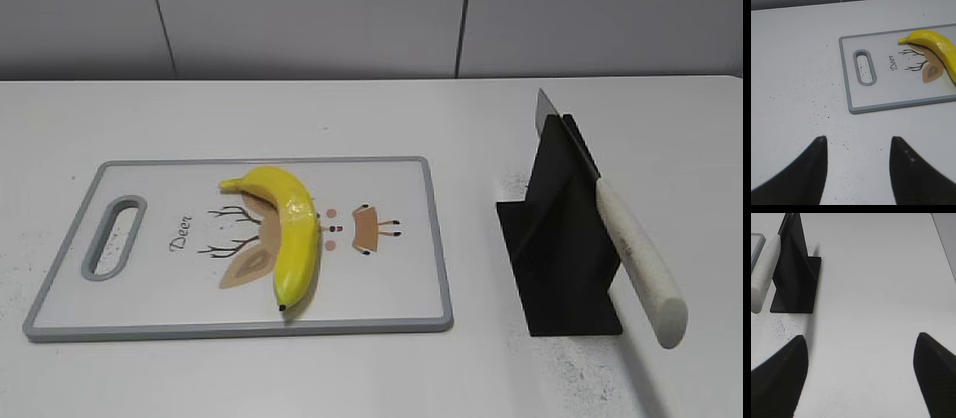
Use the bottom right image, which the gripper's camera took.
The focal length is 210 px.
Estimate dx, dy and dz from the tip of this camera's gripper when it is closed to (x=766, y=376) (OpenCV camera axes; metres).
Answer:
(-0.037, 0.001, -0.041)

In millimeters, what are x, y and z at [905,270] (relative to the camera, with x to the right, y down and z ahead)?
(119, -103, 473)

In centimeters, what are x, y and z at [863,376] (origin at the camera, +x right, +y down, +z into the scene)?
(1.6, 9.8, 34.1)

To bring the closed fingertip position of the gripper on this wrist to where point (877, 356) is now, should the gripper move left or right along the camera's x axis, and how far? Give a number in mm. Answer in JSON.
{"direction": "right", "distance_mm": 37}

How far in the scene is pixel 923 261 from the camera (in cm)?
49.0

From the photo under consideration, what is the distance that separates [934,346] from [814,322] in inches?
12.46

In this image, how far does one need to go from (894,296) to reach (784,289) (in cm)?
21.3

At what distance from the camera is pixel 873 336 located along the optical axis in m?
0.381

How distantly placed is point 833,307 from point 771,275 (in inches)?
6.01

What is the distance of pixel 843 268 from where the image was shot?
474 mm

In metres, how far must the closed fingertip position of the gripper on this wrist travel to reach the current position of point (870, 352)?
0.246

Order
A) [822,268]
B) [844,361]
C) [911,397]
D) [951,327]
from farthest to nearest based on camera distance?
[822,268] → [951,327] → [844,361] → [911,397]

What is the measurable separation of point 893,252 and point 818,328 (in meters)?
0.271

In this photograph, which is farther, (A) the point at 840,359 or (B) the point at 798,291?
(B) the point at 798,291

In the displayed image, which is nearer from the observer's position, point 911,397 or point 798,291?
point 911,397

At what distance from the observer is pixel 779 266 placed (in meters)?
0.313

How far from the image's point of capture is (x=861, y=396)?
0.325 m

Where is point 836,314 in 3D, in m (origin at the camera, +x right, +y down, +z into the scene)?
(-0.033, -0.001, 0.405)

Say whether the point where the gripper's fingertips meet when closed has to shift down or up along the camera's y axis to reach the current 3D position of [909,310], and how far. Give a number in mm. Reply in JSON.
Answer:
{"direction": "up", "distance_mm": 31}

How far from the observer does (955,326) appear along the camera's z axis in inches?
15.56

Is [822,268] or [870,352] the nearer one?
[870,352]

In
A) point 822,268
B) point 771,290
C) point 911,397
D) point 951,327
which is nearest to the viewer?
point 911,397

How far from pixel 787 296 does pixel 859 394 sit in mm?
200

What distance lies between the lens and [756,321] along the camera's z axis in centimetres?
39.6

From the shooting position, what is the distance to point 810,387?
0.332 m

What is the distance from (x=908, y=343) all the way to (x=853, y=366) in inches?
4.17

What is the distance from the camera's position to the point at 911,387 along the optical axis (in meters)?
0.332
